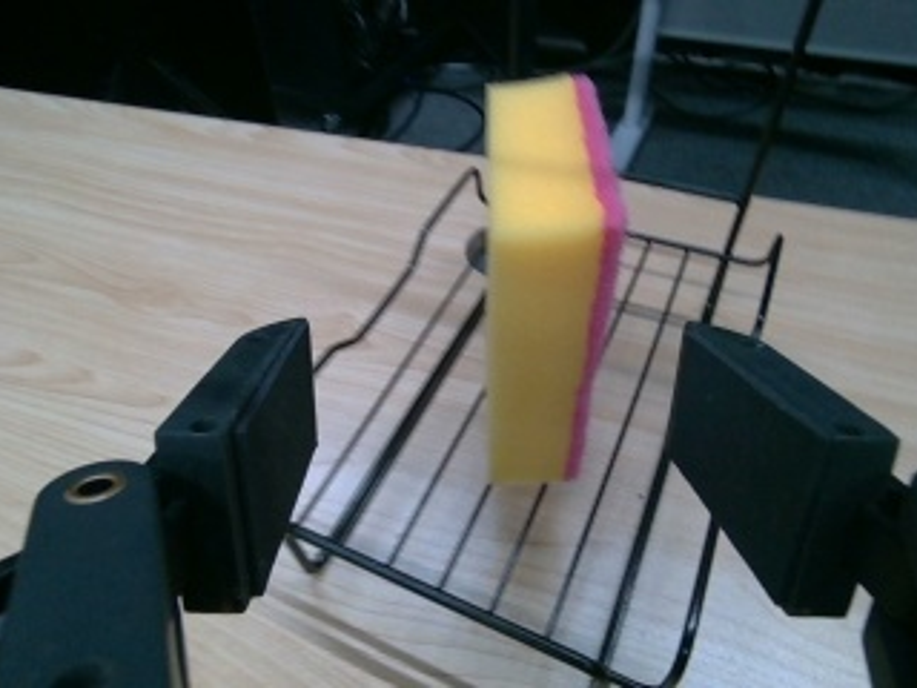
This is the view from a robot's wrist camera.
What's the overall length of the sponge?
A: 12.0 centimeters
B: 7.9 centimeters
A
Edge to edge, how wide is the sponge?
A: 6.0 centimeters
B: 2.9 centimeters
B
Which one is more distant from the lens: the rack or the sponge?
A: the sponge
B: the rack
B
